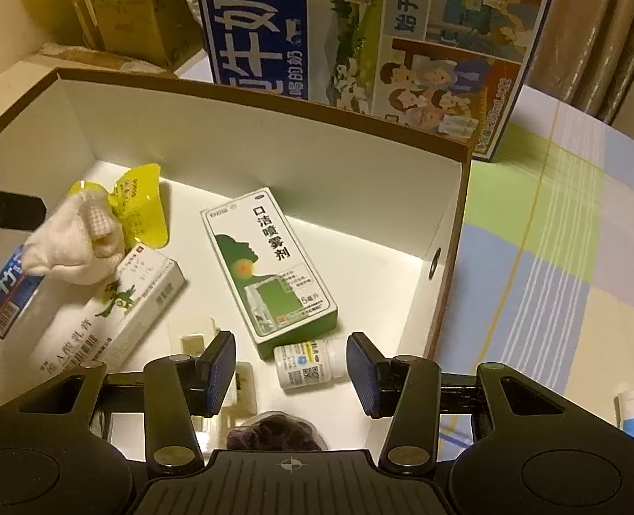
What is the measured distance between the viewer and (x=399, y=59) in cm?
29.7

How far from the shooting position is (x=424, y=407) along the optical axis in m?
0.075

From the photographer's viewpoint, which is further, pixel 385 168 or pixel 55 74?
pixel 55 74

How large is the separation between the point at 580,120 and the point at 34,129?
0.627m

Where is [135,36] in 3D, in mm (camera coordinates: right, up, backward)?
(-523, 648, -953)

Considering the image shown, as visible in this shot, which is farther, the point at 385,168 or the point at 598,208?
the point at 598,208

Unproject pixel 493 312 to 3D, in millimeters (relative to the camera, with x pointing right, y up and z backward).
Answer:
(136, -43, -286)

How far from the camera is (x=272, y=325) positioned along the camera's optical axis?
0.245 metres

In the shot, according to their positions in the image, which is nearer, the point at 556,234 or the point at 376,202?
the point at 376,202

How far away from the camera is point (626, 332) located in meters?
0.270

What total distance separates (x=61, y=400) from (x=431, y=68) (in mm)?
333

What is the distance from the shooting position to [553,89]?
1.152m

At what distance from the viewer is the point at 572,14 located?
3.025ft

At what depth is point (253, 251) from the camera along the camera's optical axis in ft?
0.896

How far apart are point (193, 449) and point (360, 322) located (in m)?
0.226

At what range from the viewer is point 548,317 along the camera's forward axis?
0.282m

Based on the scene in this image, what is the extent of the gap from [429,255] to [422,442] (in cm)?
22.5

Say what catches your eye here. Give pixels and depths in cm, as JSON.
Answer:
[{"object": "green-white carton", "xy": [271, 266], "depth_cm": 26.7}, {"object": "big blue milk case", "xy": [361, 15], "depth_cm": 26.9}, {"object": "white rolled sock", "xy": [73, 244], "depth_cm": 22.6}, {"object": "white medicine box", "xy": [116, 314], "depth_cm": 24.8}, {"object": "small white bottle", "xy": [311, 362], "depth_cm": 23.7}, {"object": "blue-white carton", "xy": [6, 298], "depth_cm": 24.1}]
